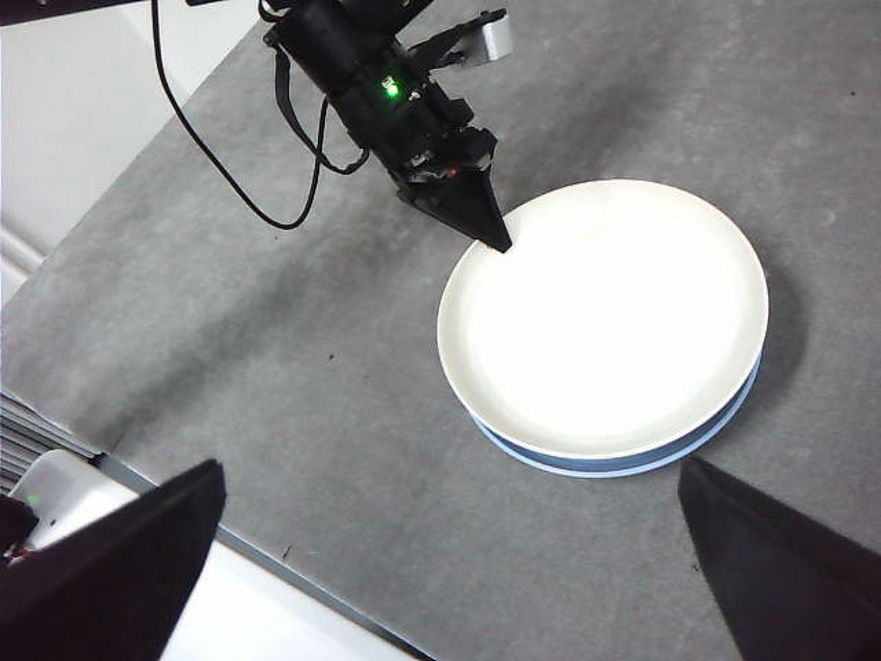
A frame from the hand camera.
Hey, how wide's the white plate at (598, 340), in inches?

The white plate at (598, 340): about 8.3 inches.

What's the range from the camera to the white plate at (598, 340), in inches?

The depth is 16.5 inches.

